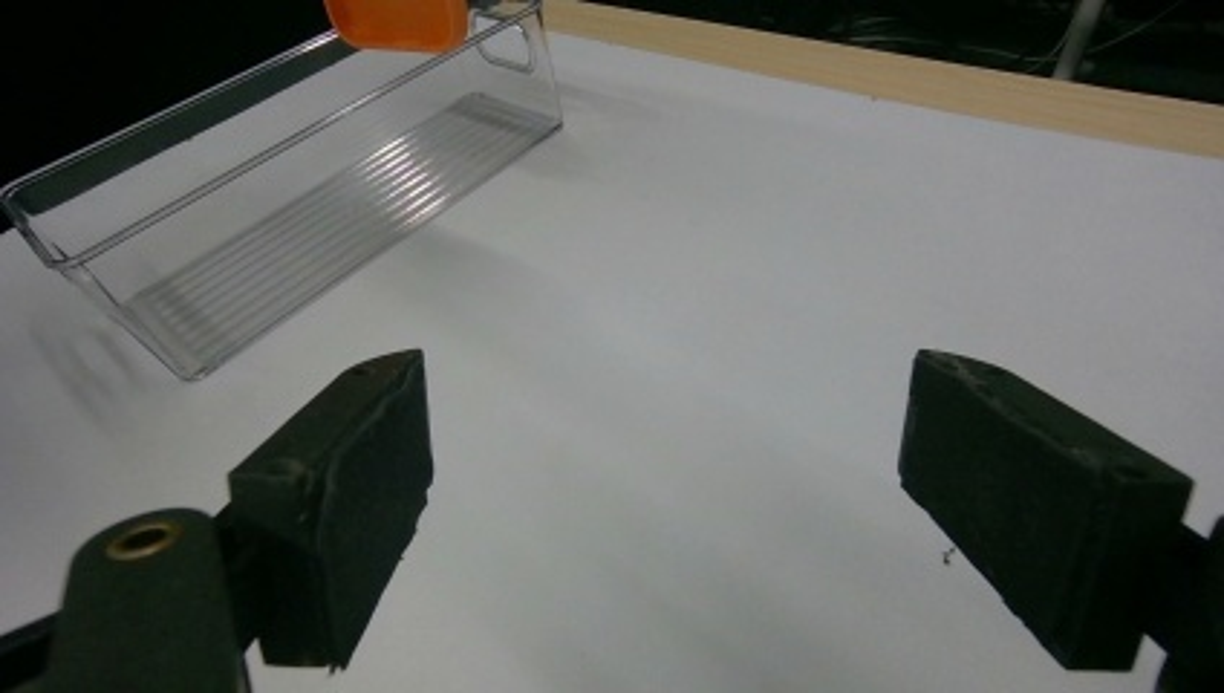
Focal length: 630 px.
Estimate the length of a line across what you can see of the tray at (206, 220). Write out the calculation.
Actual size ≈ 25.4 cm
Edges: (84, 290), (551, 68)
Size in pixels = √((551 - 84)² + (290 - 68)²) = 517 px
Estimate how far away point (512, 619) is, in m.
0.190
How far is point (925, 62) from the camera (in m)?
0.414
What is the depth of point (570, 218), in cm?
32.2
